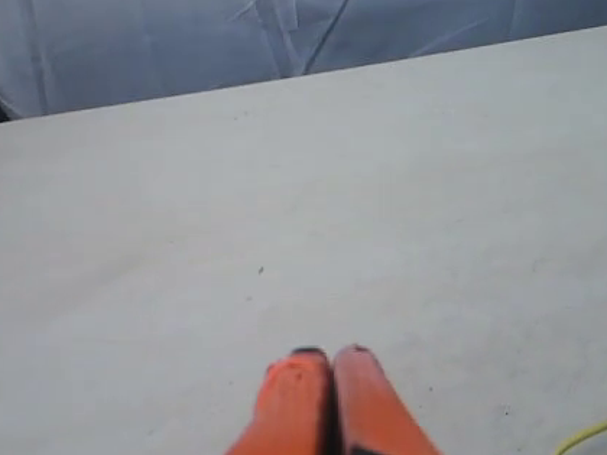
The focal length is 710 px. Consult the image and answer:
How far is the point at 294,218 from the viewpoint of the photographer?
1.819 feet

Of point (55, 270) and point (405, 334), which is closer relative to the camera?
point (405, 334)

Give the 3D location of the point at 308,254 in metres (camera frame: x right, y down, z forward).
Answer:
(0.004, 0.020, 0.529)

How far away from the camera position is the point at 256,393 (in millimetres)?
453

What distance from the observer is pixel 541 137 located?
0.607m

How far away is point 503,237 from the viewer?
531 millimetres

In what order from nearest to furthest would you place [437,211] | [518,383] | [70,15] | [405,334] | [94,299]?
[518,383] < [405,334] < [94,299] < [437,211] < [70,15]

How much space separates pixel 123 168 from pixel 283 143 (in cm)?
13.7

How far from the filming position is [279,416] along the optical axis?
0.092m

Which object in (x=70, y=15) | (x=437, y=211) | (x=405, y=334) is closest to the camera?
(x=405, y=334)

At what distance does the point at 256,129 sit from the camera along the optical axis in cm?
63.2

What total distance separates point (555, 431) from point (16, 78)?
0.573 meters

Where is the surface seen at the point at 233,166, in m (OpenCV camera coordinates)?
(-0.059, -0.051, 0.600)

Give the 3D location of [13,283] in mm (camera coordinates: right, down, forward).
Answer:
(-209, 40, 524)

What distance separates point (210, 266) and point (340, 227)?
0.338 ft

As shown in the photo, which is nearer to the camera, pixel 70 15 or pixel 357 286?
pixel 357 286

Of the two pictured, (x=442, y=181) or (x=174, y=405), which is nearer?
(x=174, y=405)

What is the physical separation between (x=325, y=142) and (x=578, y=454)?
1.049 feet

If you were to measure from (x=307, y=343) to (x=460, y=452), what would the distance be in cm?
11.9

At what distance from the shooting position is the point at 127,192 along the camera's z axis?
584 millimetres

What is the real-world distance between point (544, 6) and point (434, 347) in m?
0.478

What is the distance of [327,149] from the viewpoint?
0.610m

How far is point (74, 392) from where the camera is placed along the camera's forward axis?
461 millimetres
